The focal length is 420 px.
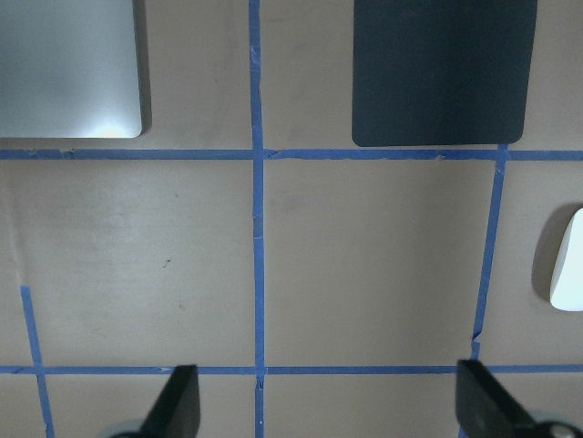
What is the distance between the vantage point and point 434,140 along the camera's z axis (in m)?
0.41

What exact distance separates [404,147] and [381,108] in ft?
0.14

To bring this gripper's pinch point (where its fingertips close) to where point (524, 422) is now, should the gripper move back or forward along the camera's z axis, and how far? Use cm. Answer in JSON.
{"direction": "back", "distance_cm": 5.1}

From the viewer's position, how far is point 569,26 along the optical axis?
1.244 ft

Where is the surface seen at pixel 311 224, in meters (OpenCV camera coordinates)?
(0.019, 0.005, 0.427)

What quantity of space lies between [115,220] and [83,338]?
14.2 cm

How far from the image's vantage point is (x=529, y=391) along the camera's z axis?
0.48 m

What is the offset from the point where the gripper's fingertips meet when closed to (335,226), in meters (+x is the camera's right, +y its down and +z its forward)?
(0.031, -0.050, 0.268)

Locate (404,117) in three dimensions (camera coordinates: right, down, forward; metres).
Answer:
(0.104, -0.096, 0.399)

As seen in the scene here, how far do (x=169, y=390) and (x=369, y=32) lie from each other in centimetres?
34.9

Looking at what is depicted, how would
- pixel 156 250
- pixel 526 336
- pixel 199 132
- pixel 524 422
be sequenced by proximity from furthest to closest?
pixel 526 336 → pixel 156 250 → pixel 199 132 → pixel 524 422

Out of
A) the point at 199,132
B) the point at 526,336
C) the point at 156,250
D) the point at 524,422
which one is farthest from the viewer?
the point at 526,336

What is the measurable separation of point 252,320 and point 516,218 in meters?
0.29

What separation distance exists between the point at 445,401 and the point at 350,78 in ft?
1.22

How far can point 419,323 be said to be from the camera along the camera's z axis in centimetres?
45.8

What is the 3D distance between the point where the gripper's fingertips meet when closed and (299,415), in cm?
36.8

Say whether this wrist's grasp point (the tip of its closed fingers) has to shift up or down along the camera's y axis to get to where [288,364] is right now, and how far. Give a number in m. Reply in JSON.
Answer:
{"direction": "down", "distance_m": 0.103}

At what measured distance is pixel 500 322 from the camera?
0.46 meters

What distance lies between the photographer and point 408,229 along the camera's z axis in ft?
1.41

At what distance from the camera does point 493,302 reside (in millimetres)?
452

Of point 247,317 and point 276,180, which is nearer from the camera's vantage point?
point 276,180

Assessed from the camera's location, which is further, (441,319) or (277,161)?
(441,319)

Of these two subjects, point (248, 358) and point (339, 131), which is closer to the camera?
point (339, 131)

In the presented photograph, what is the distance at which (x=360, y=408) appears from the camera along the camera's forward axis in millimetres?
485

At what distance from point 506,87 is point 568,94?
6.1 cm

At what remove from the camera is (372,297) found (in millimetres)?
449

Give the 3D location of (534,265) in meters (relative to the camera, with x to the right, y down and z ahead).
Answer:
(0.251, 0.048, 0.442)
